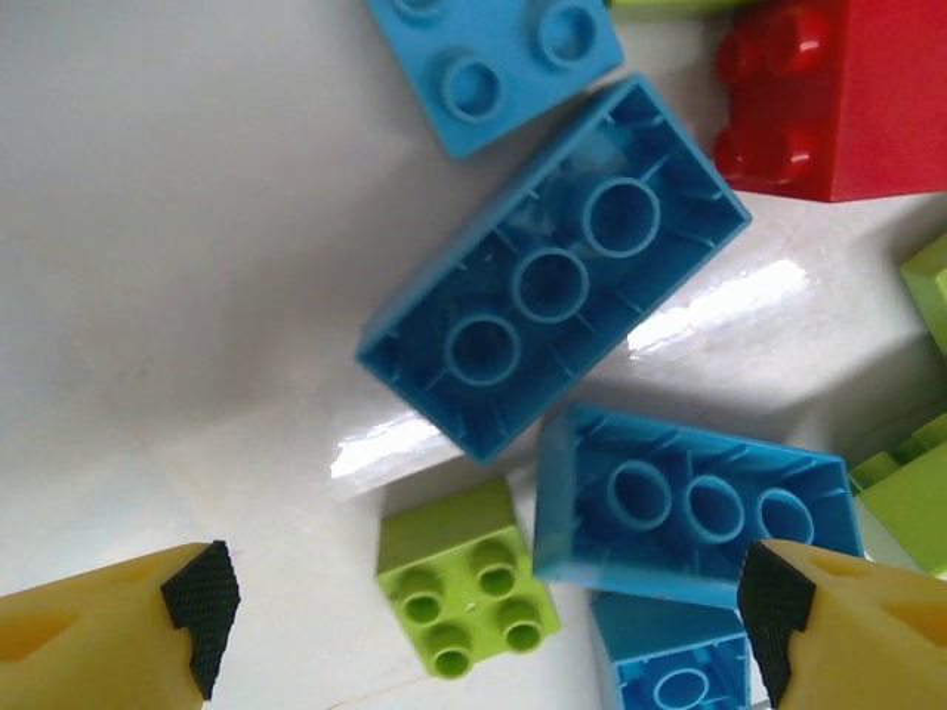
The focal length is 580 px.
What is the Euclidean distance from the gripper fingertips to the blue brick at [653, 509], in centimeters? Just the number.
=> 3.7
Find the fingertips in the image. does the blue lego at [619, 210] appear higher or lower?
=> higher
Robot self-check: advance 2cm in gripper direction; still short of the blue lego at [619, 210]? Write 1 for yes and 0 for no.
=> 1
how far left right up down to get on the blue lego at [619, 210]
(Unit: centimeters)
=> 2.3 to the right and 5.1 up
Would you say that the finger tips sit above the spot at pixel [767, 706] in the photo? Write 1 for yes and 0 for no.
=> 1
